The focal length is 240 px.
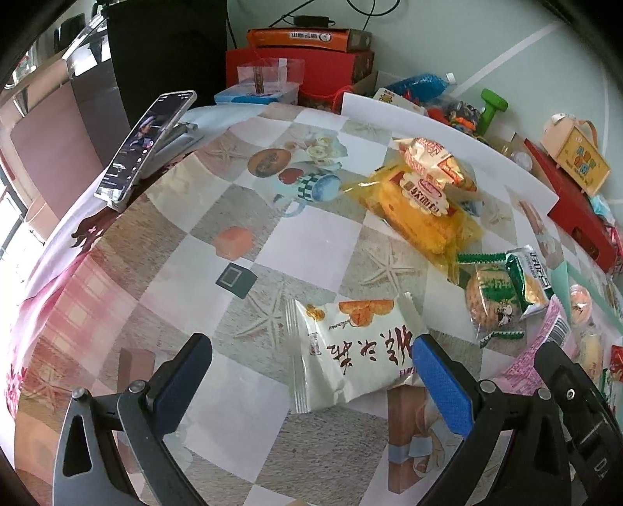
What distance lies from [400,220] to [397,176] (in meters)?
0.034

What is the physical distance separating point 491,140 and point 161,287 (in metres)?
0.743

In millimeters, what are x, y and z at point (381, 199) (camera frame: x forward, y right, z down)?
(173, 54, -52)

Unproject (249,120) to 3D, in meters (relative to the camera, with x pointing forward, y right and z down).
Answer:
(0.262, -0.080, -0.192)

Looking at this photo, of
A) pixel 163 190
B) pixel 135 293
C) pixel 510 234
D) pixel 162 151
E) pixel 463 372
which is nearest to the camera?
pixel 463 372

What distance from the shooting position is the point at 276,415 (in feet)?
0.385

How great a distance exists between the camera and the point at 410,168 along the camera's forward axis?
0.531 ft

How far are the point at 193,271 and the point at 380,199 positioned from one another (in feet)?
0.493

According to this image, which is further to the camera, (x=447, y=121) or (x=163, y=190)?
(x=447, y=121)

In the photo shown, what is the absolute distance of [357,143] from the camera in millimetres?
250

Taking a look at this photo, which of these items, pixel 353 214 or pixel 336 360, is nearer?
pixel 336 360

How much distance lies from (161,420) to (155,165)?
0.906 ft

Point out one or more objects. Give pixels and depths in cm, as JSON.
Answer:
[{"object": "checked tablecloth", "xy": [311, 249], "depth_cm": 17.5}]

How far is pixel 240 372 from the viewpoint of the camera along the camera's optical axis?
0.129m

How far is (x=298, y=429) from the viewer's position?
11.3 cm

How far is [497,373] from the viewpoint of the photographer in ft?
0.425

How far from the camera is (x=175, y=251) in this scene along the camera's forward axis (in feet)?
0.534

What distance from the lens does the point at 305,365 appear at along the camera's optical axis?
12.3cm
